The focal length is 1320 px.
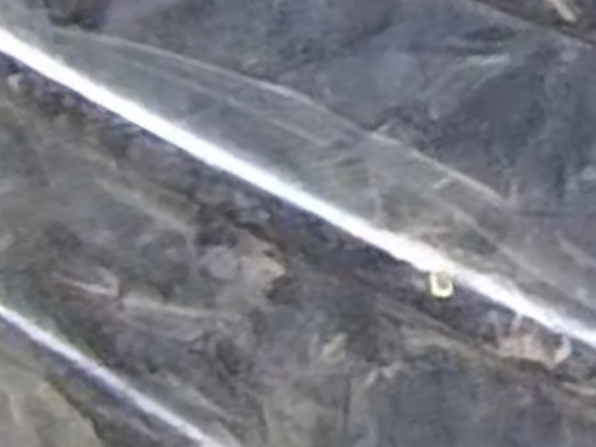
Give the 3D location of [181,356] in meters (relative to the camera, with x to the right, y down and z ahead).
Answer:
(-0.020, 0.023, 0.230)

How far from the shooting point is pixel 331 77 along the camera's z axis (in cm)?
18.2

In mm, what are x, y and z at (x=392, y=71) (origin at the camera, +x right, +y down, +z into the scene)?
(13, -20, 176)

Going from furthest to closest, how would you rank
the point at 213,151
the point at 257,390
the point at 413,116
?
the point at 257,390
the point at 213,151
the point at 413,116

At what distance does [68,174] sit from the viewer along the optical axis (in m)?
0.22

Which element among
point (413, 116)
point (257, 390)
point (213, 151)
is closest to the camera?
point (413, 116)

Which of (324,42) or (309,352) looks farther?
(309,352)

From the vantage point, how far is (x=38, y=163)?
22.7cm

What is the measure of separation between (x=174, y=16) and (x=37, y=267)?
0.07 metres

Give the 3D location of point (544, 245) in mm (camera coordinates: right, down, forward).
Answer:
(33, 3, 176)

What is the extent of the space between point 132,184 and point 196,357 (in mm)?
34

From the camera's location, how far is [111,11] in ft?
0.65

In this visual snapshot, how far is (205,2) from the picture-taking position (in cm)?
18.8

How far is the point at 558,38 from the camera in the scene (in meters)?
0.16

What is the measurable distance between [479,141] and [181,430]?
0.307ft

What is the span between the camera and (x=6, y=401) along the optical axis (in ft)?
0.90

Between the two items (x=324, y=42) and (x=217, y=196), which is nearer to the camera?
(x=324, y=42)

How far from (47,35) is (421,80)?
0.07 meters

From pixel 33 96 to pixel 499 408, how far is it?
0.09 meters

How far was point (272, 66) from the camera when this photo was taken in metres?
0.19

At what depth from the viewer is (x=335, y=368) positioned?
0.21 meters

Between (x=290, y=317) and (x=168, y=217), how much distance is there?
0.084 feet

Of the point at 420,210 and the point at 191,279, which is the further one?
the point at 191,279
